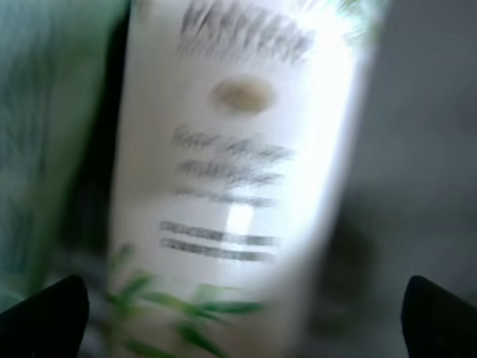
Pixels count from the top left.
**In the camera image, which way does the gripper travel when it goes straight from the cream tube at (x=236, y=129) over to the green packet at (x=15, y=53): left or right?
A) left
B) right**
A

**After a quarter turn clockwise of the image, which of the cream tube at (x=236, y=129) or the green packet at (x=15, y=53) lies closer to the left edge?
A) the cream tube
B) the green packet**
A

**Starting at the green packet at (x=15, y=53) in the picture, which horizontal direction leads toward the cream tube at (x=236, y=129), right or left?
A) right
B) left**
A

